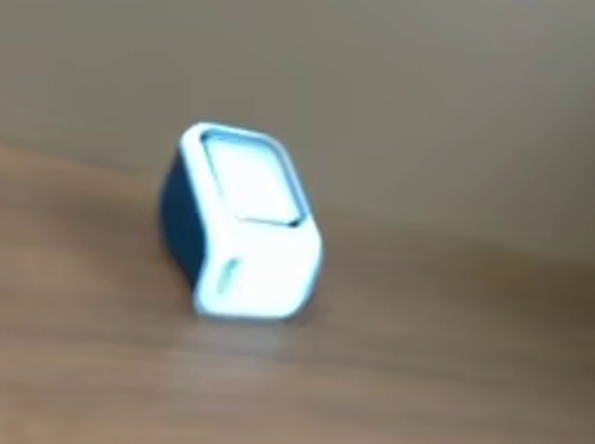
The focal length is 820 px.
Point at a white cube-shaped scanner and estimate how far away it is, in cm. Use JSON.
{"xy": [242, 234], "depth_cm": 53.4}
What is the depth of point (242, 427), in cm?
46.2
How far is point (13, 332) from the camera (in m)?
0.458
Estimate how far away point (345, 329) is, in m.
0.603
